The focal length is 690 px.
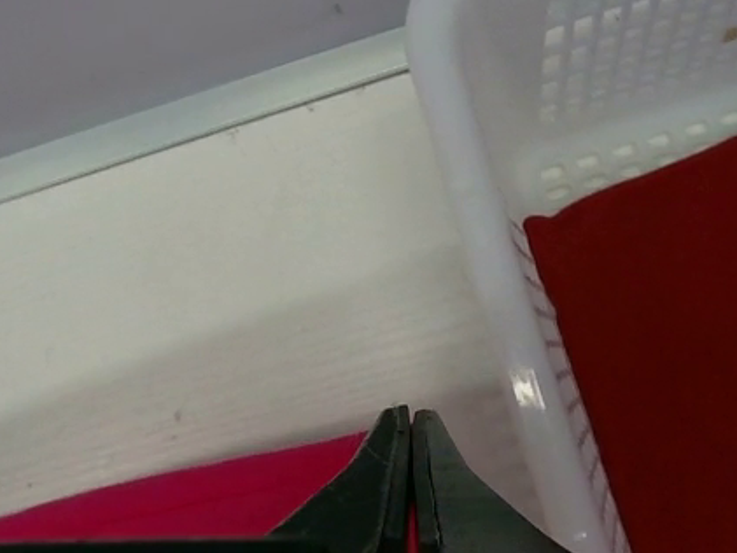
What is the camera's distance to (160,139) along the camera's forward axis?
33.4 cm

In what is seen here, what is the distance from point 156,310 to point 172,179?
2.34 inches

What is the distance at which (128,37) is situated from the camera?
0.28m

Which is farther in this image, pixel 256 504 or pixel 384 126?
pixel 384 126

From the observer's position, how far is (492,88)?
0.806 ft

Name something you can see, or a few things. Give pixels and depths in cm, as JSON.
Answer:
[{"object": "basket", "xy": [475, 228], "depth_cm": 19.5}]

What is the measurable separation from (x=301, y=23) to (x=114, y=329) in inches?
6.11

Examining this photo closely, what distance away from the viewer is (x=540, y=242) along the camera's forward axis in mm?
278

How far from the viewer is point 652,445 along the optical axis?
257 millimetres

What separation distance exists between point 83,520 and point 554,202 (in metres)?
0.24

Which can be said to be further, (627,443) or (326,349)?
(326,349)

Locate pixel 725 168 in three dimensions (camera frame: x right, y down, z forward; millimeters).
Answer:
(147, -44, 277)

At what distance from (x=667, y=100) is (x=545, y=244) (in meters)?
0.09

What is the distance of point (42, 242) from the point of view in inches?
12.69

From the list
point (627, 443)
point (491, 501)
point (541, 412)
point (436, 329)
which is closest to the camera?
point (491, 501)

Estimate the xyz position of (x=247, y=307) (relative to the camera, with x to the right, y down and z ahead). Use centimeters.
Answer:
(-5.2, 1.4, 30.5)

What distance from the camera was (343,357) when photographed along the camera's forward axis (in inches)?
11.63

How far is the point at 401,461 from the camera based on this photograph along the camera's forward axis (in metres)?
0.11
